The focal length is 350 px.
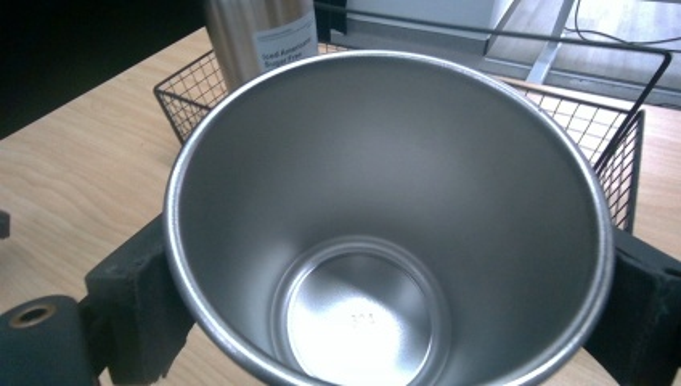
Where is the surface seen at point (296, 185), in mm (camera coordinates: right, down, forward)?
(-13, -2, 101)

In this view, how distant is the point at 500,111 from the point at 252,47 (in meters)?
0.22

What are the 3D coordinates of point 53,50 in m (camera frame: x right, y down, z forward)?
(-0.563, -0.279, 0.683)

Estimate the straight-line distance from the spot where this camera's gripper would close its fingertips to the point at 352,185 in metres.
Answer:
0.01

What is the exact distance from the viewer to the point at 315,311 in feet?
0.36

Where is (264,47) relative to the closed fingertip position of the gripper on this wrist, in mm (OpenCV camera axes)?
(-65, -113, 144)

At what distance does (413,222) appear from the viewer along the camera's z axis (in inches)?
4.39

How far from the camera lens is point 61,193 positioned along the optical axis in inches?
13.95

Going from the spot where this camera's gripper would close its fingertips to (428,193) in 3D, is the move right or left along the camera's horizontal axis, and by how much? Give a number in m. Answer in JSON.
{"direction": "right", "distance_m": 0.017}

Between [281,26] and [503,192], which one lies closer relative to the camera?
[503,192]

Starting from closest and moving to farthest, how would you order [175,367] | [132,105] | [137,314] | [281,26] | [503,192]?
[137,314] → [503,192] → [175,367] → [281,26] → [132,105]

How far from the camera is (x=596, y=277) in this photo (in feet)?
0.20

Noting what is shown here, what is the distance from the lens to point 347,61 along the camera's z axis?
89 mm

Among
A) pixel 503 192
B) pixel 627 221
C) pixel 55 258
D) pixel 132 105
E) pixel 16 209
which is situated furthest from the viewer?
pixel 132 105

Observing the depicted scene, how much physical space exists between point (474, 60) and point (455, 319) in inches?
70.33

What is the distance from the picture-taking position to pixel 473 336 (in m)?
0.09

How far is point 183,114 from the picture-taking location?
0.42m

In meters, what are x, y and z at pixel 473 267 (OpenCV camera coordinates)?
(0.037, 0.021, 0.097)

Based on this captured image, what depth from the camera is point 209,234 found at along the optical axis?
0.08 m

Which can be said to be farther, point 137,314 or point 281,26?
point 281,26

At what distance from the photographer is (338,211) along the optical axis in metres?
0.12

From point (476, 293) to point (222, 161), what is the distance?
7.5 cm

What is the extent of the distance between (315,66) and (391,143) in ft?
0.10

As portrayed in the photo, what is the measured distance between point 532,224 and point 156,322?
8.3 centimetres

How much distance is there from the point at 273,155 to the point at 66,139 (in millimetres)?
458

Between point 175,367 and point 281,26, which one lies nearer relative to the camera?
point 175,367

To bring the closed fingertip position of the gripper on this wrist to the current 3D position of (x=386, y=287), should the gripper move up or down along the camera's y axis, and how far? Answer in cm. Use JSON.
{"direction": "down", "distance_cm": 2.5}
